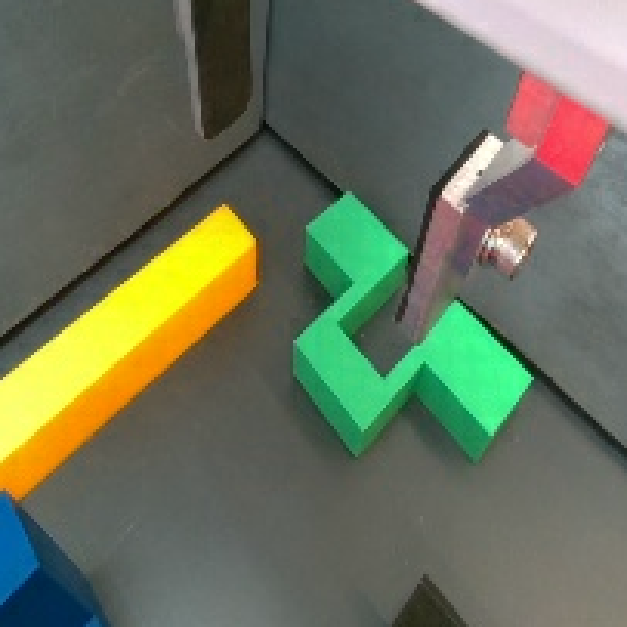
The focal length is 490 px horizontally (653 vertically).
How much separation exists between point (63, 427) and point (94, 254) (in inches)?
4.59

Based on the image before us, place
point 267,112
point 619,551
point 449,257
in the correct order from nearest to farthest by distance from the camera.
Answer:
point 449,257 → point 619,551 → point 267,112

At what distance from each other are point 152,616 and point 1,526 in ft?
0.348

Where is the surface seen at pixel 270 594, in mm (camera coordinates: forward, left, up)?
(267, 24, -116)

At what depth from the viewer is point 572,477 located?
12.20 inches

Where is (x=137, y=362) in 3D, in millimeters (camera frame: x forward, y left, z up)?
(300, 111, -23)

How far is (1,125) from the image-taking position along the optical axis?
1.005ft

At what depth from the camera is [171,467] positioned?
11.59 inches

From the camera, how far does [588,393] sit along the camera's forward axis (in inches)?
12.65

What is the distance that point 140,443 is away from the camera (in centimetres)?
30.0

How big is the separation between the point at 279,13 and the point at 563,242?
25.4cm

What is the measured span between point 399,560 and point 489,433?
75 mm

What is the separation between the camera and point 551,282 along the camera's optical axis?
1.050 feet

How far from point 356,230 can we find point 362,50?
95 mm

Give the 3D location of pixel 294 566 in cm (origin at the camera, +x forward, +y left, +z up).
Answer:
(27.5, 1.1, -10.7)

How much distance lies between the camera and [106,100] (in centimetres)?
34.5

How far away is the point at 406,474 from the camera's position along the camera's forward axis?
0.304 m

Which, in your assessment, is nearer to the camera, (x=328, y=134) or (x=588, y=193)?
(x=588, y=193)

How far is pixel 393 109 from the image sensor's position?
13.40 inches

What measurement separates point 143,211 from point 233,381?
13.4 cm

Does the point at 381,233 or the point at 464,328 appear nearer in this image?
the point at 464,328

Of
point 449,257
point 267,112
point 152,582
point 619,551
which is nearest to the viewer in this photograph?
point 449,257

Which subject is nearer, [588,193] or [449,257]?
[449,257]
